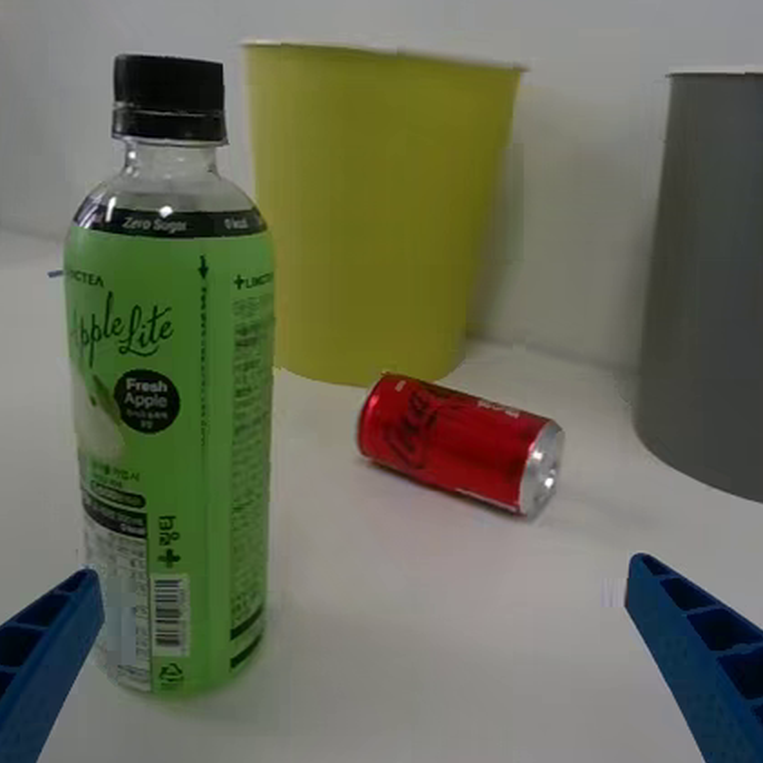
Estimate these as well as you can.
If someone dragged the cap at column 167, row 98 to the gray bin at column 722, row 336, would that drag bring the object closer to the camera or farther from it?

farther

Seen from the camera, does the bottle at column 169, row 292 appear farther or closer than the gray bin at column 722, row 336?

closer

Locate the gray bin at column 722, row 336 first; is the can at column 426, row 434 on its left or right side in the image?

left

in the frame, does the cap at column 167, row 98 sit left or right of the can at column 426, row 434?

left

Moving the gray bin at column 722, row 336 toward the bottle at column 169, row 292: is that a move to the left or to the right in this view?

left

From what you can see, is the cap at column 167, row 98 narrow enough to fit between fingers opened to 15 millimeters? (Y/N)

N

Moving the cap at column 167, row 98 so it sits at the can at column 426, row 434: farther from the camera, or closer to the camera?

farther

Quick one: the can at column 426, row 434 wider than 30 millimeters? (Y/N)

Y

